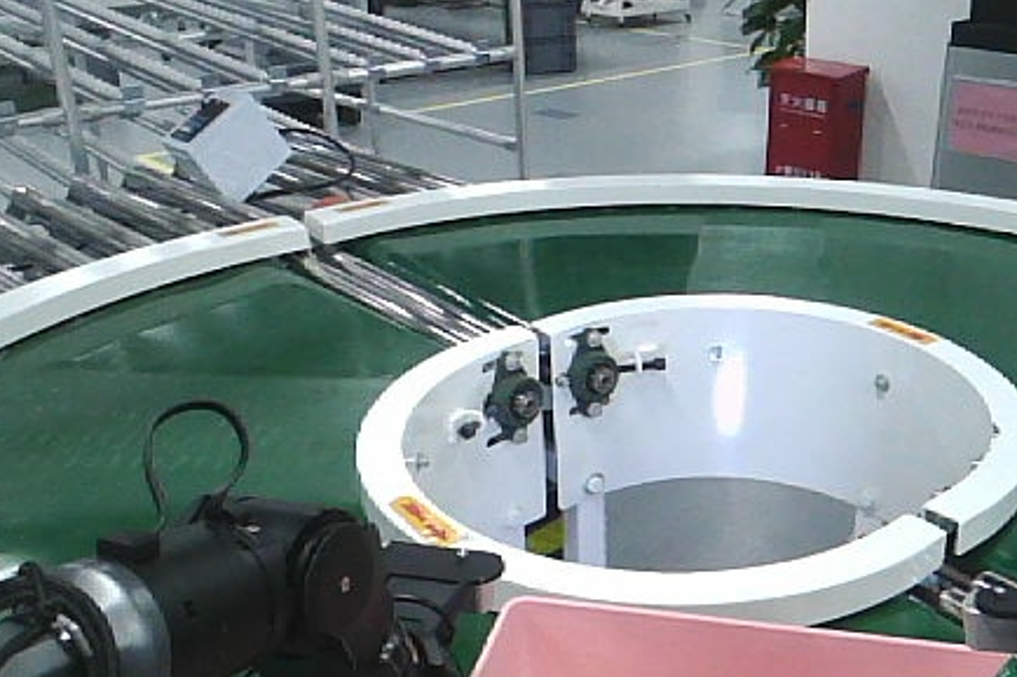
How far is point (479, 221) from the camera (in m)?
1.745
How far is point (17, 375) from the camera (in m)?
1.286
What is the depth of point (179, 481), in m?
1.046
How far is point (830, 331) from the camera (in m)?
1.309
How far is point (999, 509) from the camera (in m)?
0.953
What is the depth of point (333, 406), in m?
1.180
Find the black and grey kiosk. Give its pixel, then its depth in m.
(1015, 104), 3.320 m
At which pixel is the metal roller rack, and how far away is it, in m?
(59, 31), 2.092 m
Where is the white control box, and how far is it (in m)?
(221, 137), 1.990 m
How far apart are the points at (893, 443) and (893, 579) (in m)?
0.451
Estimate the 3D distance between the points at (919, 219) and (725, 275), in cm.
36.6
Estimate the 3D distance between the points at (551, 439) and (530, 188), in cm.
58.5
